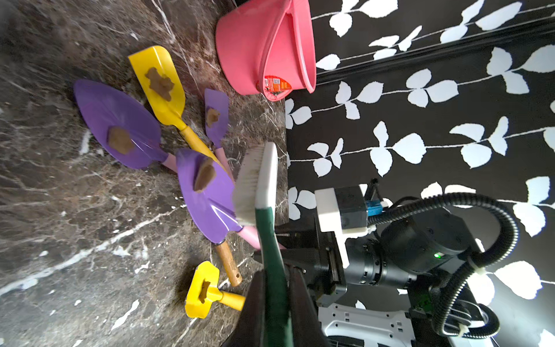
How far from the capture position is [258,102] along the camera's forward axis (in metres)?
0.60

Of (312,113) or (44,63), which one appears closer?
(44,63)

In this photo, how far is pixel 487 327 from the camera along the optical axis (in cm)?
26.1

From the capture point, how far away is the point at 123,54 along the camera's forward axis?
0.762ft

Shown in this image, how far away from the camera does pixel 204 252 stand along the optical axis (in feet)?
1.12

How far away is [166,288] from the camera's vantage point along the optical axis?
26.6 cm

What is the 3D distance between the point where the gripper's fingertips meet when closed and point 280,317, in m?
0.02

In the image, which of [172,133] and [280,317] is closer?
[280,317]

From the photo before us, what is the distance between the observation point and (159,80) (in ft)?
0.85

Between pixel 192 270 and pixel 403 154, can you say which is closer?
pixel 192 270

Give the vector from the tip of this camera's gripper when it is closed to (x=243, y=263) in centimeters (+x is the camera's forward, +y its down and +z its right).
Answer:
(36.0, 15.7, -6.9)

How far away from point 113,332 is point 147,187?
0.15 m

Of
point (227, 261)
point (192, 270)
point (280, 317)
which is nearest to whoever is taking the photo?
point (280, 317)

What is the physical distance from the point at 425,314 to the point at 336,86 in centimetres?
81.0

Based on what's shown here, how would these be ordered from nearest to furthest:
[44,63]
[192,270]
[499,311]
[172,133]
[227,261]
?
1. [44,63]
2. [172,133]
3. [192,270]
4. [227,261]
5. [499,311]

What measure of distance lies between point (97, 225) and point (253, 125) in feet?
1.34

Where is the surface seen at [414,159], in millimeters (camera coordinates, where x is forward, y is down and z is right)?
(727, -32, 529)

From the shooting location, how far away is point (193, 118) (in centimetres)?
33.4

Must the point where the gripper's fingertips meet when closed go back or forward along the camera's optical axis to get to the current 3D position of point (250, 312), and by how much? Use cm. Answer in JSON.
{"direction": "back", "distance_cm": 2.6}

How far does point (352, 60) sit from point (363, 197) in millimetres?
775

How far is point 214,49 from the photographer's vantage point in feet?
1.32

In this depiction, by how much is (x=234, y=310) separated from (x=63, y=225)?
0.35m

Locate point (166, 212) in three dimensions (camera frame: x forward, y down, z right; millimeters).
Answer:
(273, 57, -149)

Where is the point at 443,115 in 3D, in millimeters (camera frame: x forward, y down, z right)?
(705, -178, 618)

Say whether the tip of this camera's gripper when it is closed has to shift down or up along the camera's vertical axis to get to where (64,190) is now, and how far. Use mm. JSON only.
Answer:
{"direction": "up", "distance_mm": 32}

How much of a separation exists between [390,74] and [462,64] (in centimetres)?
22.5

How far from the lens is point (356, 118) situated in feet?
2.69
